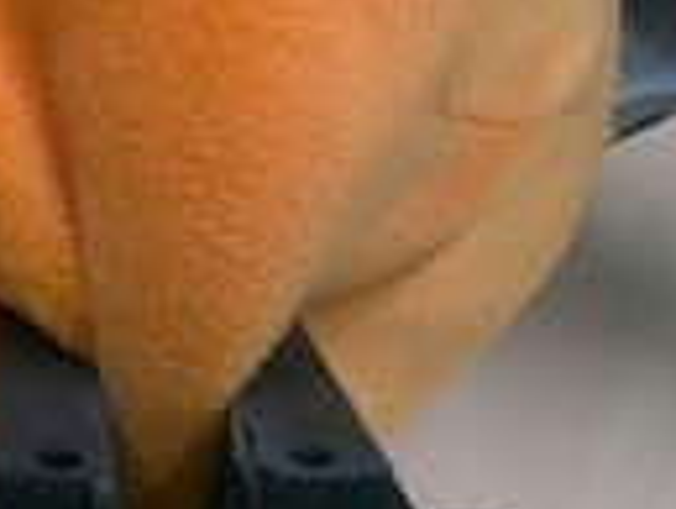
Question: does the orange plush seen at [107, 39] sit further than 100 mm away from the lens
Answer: nope

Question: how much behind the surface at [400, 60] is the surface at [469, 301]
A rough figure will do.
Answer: 38 mm

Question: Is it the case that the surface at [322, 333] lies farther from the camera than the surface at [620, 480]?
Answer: nope

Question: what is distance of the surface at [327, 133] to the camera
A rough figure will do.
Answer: 82 mm

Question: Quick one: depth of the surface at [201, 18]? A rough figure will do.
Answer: 77 mm

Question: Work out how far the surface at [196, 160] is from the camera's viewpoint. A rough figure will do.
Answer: 80 mm

